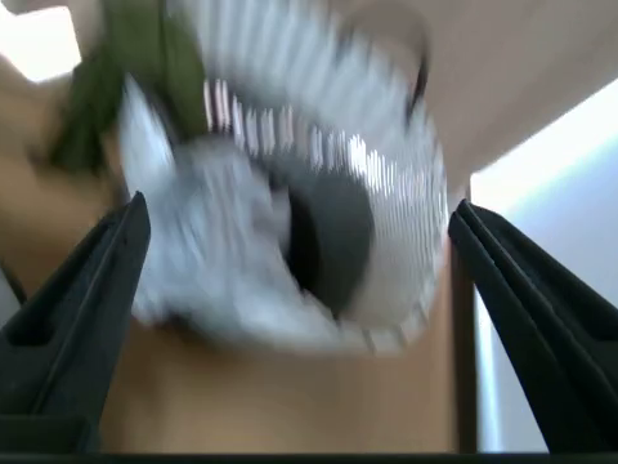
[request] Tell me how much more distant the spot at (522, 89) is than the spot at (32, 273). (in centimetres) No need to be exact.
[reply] 17 cm
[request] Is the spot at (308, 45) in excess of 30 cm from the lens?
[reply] Yes
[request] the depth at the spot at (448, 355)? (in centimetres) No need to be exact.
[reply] 98 cm
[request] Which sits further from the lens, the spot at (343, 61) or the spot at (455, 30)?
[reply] The spot at (455, 30)
